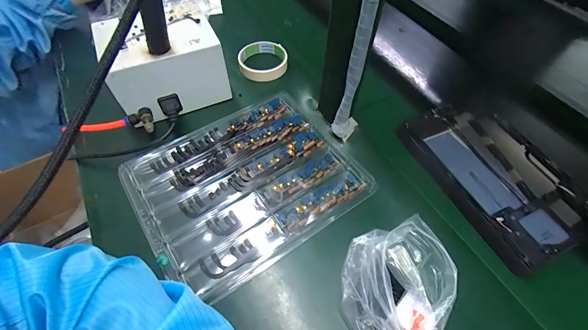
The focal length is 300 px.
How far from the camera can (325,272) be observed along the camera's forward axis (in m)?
0.345

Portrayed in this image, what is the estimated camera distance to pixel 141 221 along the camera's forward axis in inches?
13.80

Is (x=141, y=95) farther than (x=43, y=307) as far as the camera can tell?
Yes

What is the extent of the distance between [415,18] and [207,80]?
807mm

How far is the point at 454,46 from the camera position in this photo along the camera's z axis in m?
0.924

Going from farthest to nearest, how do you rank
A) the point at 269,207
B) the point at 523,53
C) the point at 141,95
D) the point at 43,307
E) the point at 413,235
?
1. the point at 523,53
2. the point at 141,95
3. the point at 269,207
4. the point at 413,235
5. the point at 43,307

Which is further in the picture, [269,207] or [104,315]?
[269,207]

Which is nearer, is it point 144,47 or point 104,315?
point 104,315

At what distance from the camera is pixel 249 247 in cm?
35.1

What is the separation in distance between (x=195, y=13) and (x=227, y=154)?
0.225 m

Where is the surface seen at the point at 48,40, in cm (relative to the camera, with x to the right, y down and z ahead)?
(-44.4, -22.5, 53.6)

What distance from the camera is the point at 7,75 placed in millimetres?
534

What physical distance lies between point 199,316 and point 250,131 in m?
0.256

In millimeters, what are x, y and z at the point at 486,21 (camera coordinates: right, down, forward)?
(541, -405, 834)

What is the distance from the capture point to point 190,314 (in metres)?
0.272

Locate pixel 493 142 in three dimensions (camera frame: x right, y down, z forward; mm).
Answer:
(293, -33, 436)

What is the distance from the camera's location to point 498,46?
0.825 meters

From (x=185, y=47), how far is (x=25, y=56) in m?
0.368

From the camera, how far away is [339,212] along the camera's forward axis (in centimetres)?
38.1

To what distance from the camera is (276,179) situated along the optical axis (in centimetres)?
40.2

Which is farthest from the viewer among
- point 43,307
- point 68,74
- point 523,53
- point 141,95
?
point 523,53

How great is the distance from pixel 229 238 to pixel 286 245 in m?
0.069

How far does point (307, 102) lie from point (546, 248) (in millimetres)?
367
